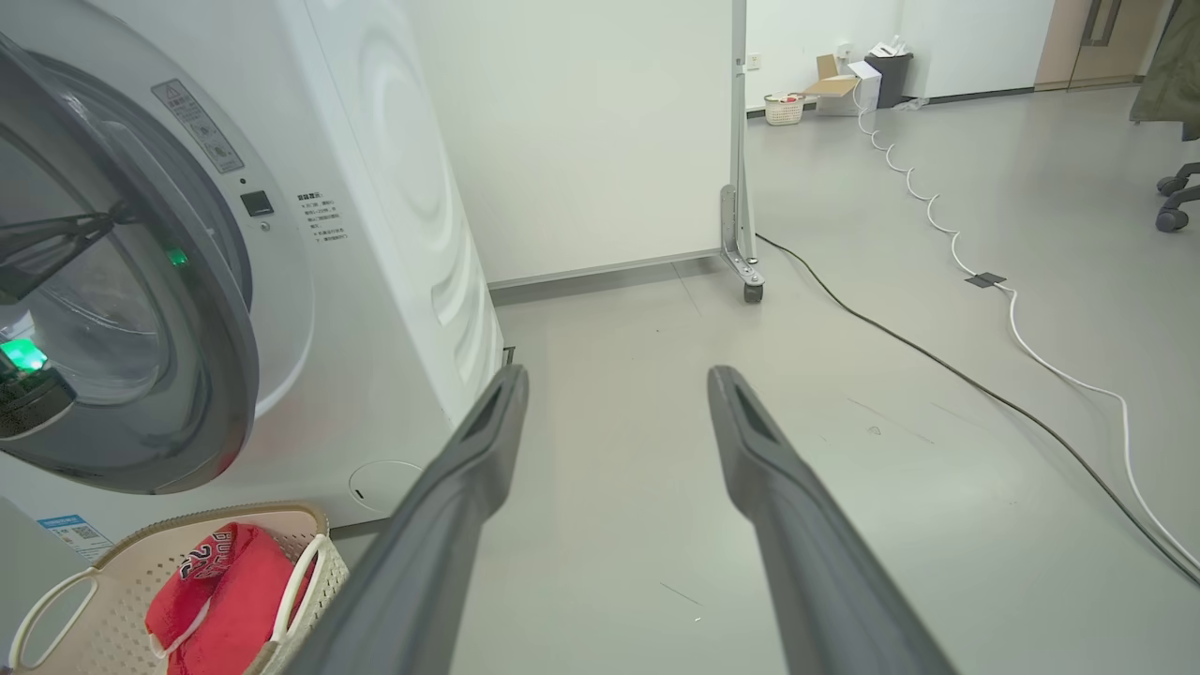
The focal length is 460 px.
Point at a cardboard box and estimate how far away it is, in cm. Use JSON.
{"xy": [835, 85], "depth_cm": 259.7}
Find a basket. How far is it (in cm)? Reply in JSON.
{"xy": [101, 643], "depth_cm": 46.8}
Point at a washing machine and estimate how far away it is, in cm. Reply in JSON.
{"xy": [251, 95], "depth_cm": 35.4}
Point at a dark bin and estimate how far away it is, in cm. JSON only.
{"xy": [889, 64], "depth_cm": 258.3}
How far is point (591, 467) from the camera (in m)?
0.712
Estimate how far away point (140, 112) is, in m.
0.360
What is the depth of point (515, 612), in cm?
54.2
